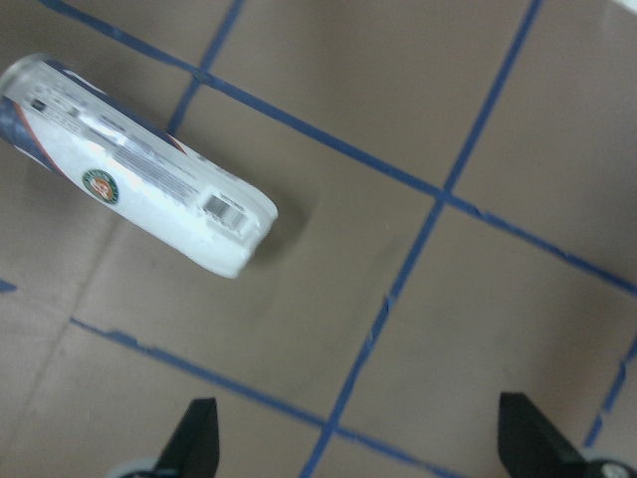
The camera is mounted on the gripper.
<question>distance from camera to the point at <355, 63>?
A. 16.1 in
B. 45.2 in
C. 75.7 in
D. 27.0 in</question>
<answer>A</answer>
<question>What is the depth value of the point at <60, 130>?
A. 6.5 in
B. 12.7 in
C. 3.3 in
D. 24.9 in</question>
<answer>B</answer>
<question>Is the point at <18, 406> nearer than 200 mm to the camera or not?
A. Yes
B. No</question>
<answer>B</answer>
